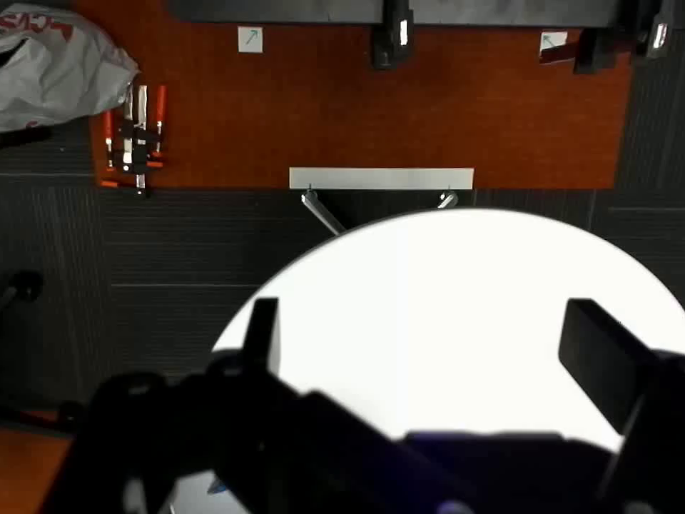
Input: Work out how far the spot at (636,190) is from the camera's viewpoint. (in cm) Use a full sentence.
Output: Looking through the camera, the spot at (636,190) is about 135.2 centimeters away.
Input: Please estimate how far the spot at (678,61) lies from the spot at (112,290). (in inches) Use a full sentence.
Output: The straight-line distance between the spot at (678,61) and the spot at (112,290) is 58.0 inches.
